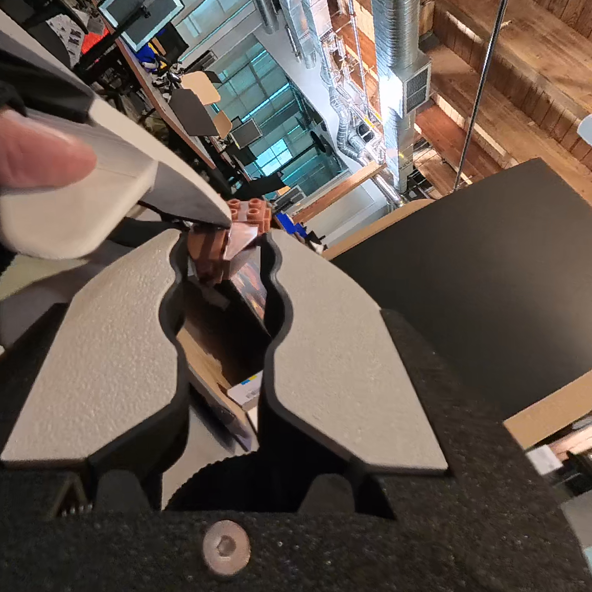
Question: how much farther is the point at (105, 0) compared to the point at (565, 533)
Answer in cm.
Answer: 150.7

Question: Would you say the point at (20, 3) or the point at (446, 266) is farther from the camera?
Answer: point at (20, 3)

Question: Please tell me whether the point at (81, 382) or the point at (297, 291) is farther from the camera.
Answer: point at (297, 291)

Question: The point at (135, 252): less than 20 cm from camera?
Answer: Yep

